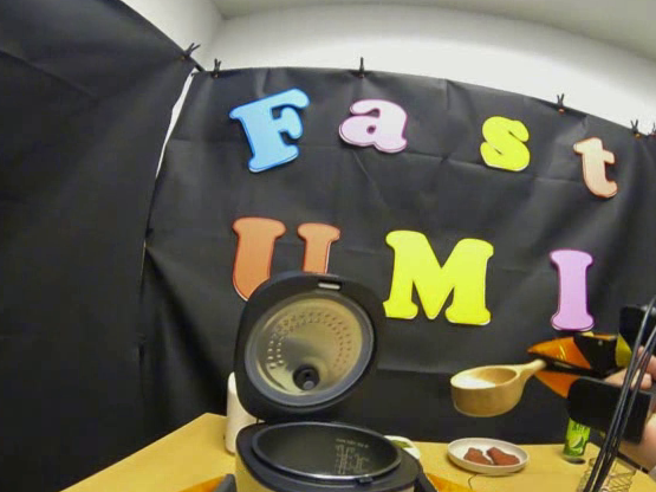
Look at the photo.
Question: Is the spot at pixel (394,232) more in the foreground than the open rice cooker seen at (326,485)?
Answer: no

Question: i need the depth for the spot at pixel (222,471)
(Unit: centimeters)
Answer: 57.2 cm

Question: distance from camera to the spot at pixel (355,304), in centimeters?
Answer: 56.4 cm

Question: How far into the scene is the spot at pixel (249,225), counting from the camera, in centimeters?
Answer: 119.3 cm

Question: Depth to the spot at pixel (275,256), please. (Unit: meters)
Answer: 1.166 m

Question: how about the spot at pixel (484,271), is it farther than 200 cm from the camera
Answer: no

